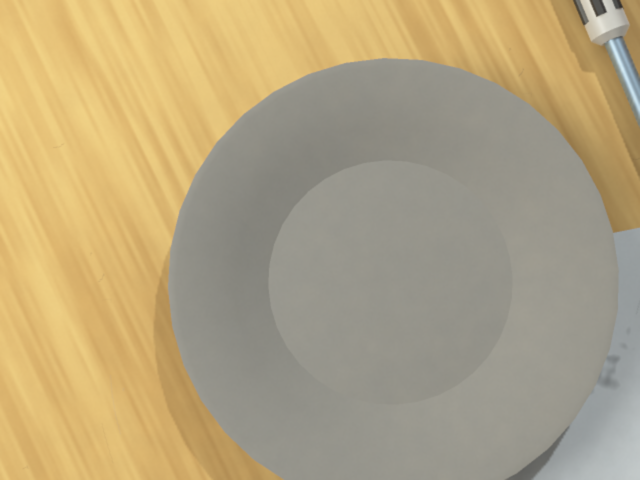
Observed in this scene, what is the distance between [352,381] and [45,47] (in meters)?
0.185

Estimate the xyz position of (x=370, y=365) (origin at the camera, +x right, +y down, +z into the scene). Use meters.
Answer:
(0.020, 0.049, 0.407)

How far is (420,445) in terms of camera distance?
0.397 m

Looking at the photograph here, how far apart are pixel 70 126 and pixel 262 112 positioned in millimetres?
82

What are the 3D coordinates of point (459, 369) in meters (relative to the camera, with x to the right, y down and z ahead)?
(0.055, 0.051, 0.407)

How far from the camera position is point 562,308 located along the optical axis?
15.76 inches

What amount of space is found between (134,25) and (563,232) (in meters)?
0.192

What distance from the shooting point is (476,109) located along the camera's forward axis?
40.3 centimetres

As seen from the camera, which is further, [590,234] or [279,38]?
[279,38]

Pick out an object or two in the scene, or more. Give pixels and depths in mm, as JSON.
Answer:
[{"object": "plate", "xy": [393, 277], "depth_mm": 410}]

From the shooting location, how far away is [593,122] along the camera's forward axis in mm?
420

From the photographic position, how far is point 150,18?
1.392 feet

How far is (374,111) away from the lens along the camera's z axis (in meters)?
0.407

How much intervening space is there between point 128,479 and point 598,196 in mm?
214

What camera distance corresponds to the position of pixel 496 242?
411 millimetres

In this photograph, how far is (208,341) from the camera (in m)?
0.395
